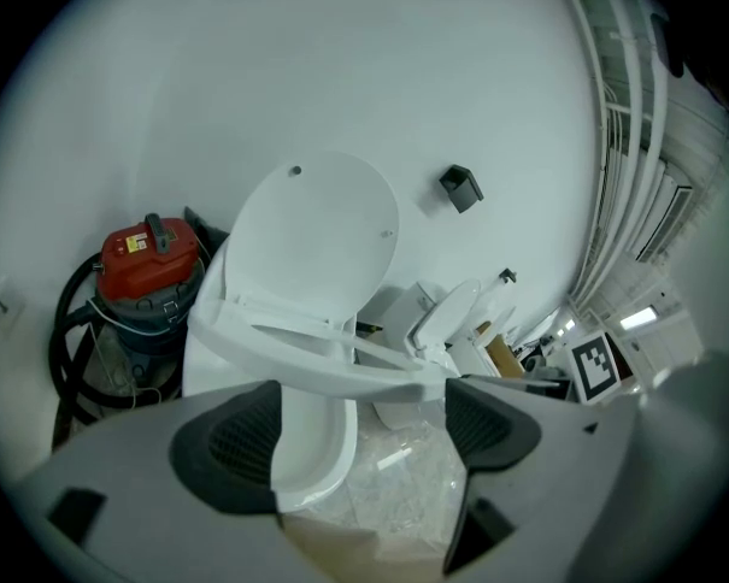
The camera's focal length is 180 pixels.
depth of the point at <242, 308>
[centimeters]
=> 36.3
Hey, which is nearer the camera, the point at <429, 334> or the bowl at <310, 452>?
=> bowl at <310, 452>
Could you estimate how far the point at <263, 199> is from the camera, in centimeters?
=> 28.9
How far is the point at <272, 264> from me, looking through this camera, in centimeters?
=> 37.1
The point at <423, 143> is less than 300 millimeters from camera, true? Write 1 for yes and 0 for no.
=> 0
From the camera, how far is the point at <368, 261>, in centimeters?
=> 45.8
